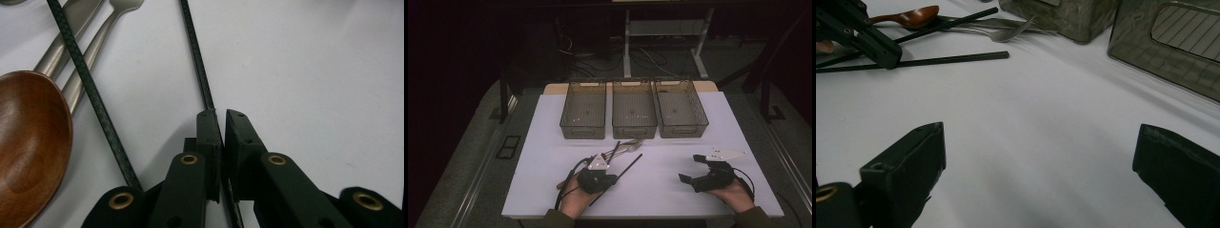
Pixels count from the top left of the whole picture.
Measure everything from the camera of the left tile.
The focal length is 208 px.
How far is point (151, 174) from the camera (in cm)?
10.1
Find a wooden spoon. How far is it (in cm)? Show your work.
Location: (28, 142)
Edges: (36, 72), (36, 216)
Size in pixels = 216 - 72 = 144 px
True size ≈ 5.9 cm
Distance from the camera = focal length * true size / size in pixels = 208 * 5.9 / 144 = 8.5 cm
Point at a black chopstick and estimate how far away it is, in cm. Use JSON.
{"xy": [198, 66], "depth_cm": 13.6}
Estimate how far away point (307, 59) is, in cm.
15.7
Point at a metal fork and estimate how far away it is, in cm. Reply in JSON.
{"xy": [95, 52], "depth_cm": 12.8}
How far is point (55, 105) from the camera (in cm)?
8.9
